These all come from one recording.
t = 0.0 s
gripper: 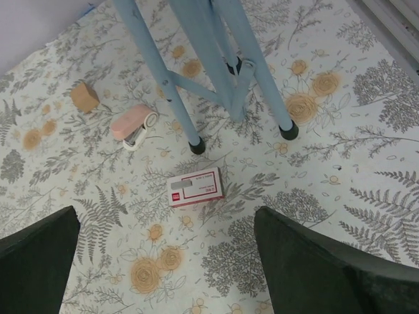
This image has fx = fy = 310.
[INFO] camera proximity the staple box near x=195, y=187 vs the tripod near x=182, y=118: the tripod
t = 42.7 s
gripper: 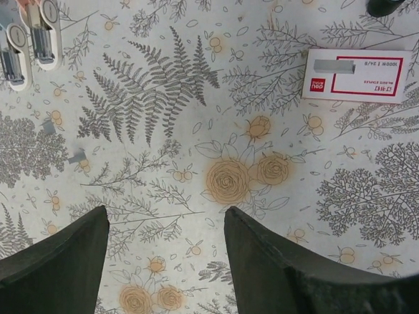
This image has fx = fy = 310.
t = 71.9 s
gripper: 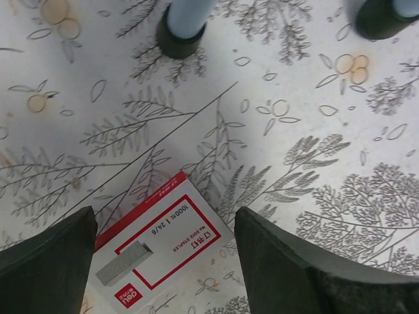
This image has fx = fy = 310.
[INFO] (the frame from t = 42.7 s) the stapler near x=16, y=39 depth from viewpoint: 0.32 metres
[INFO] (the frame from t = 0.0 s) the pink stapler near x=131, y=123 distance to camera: 0.41 metres
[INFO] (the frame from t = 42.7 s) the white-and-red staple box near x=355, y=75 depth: 0.23 metres
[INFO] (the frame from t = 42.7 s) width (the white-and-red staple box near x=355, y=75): 0.04 metres
